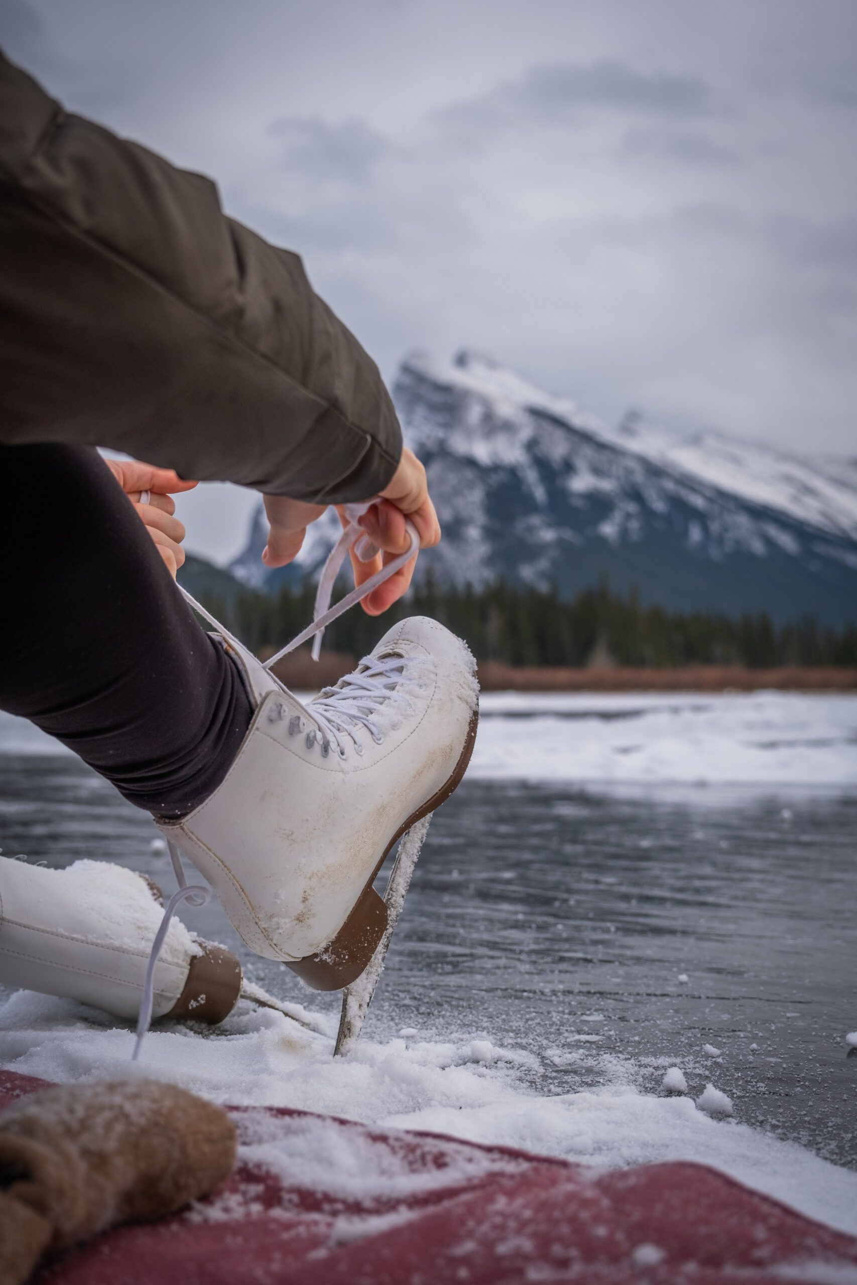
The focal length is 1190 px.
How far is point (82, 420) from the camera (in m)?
0.51
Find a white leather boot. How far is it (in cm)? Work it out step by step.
Position in the image: (333, 797)
Opposite edges: (246, 941), (438, 625)
Apparent size = √((438 - 246)² + (941 - 625)²) = 370 px
Actual size ≈ 22.3 cm
Distance from the camera = focal length · actual size / apparent size = 1190 · 22.3 / 370 = 71.7 cm
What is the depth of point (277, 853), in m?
0.68
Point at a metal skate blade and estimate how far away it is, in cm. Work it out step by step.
Position in the image: (377, 964)
Opposite edges: (341, 1056), (431, 812)
Apparent size = √((431 - 341)² + (1056 - 812)²) = 260 px
Actual size ≈ 16.4 cm
Distance from the camera = focal length · actual size / apparent size = 1190 · 16.4 / 260 = 75.1 cm
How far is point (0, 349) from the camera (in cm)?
48.2
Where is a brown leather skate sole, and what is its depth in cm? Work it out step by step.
Position in the image: (369, 903)
Opposite edges: (318, 988), (477, 705)
Apparent size = √((477 - 318)² + (988 - 705)²) = 325 px
Actual size ≈ 20.1 cm
Distance from the camera = focal length · actual size / apparent size = 1190 · 20.1 / 325 = 73.6 cm
